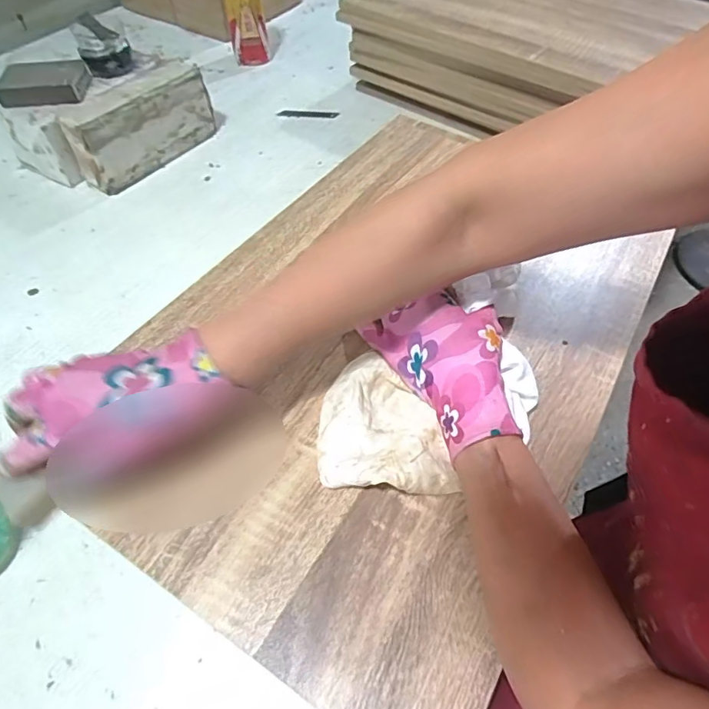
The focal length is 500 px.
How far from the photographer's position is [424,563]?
1.096ft

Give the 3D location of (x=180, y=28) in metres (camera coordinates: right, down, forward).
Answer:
(-0.364, -0.688, 1.073)

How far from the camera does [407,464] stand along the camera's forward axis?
34.7cm

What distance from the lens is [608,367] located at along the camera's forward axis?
1.389ft

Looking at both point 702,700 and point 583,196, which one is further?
point 583,196

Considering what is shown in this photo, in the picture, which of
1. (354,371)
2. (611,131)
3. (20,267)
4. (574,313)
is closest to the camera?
(611,131)

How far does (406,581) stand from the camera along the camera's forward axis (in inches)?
12.90

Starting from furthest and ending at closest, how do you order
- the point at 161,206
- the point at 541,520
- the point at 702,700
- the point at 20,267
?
the point at 161,206, the point at 20,267, the point at 541,520, the point at 702,700

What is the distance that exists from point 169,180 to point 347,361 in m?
0.50

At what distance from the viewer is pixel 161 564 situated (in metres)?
0.34

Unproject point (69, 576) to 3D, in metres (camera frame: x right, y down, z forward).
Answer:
(-0.233, 0.182, 0.426)

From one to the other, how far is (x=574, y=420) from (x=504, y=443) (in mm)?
98

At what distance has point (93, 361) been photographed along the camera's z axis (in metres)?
0.35

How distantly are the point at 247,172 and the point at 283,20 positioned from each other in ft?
1.83

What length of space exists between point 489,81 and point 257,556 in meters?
0.69

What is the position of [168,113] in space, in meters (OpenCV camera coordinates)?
(-0.264, -0.345, 0.731)

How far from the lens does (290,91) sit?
90.5cm

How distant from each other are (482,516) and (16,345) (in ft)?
1.73

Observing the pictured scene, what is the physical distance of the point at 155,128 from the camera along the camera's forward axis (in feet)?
2.39

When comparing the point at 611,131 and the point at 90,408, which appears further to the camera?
the point at 90,408

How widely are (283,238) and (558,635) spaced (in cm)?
41.6

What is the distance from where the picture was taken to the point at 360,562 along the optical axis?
0.34m

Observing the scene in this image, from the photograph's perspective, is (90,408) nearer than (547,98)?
Yes
